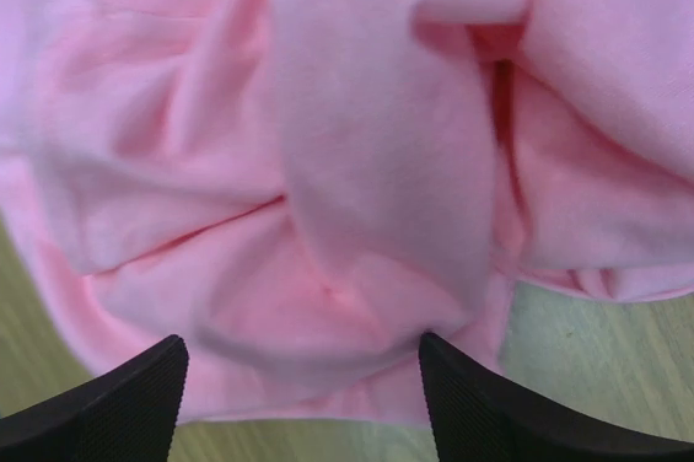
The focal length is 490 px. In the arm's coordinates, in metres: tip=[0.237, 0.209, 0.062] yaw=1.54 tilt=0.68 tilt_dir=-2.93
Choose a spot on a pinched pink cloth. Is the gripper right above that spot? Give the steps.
Pinched pink cloth: at (295, 177)
Spot straight below the gripper: (305, 338)
Error right in the picture ≈ 0.003 m
Error up in the picture ≈ 0.050 m
Picture right, in the arm's axes = (cos(yaw), sin(yaw)) = (cos(1.54), sin(1.54)) = (0.031, 1.000)
Picture up, in the arm's axes = (-sin(yaw), cos(yaw)) = (-1.000, 0.031)
Move = error right × picture right + error up × picture up = 0.003 × (0.031, 1.000) + 0.050 × (-1.000, 0.031) = (-0.050, 0.005) m
New position = tip + move = (0.237, 0.209) + (-0.050, 0.005) = (0.187, 0.214) m
Distance to move = √((-0.050)² + 0.005²) = 0.050 m
Lined up (within 0.02 m)? 0.050 ≥ 0.02, so no
